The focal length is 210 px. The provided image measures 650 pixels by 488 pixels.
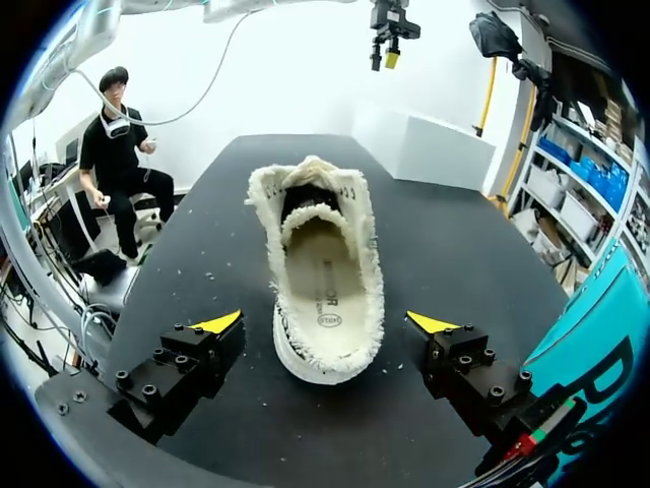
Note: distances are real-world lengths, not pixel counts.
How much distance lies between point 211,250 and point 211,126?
1427mm

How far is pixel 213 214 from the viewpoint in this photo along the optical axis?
27.6cm

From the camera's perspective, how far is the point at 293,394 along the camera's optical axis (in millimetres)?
121

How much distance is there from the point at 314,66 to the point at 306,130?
47.3 cm

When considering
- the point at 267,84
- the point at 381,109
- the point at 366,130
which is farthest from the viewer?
the point at 267,84

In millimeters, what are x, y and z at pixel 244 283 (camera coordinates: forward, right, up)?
(193, -78, -39)

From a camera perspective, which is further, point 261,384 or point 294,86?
point 294,86

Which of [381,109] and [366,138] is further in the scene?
[366,138]

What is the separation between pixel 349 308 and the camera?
15.5cm

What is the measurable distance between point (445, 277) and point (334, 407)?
18.7 centimetres

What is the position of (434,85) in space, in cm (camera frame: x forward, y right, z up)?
(116.7, 82.7, 119.4)

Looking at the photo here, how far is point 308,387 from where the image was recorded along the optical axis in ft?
0.416

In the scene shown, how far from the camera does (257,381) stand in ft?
0.412

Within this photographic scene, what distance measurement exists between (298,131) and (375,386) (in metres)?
1.514

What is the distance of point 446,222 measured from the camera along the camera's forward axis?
32.0cm

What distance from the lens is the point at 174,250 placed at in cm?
21.3

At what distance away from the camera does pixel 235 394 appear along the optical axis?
11.4 cm

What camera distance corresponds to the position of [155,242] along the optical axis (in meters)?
0.220

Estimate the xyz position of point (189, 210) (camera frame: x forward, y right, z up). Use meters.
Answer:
(0.278, -0.208, 0.047)

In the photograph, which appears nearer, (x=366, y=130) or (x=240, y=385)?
(x=240, y=385)

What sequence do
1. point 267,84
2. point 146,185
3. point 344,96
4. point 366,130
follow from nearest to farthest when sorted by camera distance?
point 366,130
point 146,185
point 267,84
point 344,96

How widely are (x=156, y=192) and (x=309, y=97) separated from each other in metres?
1.172

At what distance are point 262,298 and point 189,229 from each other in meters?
0.156
